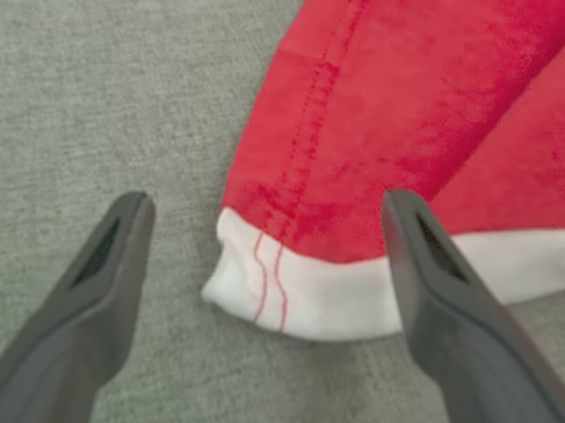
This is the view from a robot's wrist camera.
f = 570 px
the garment near <313, 276> camera range:
4.7 inches
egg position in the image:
Not in this picture
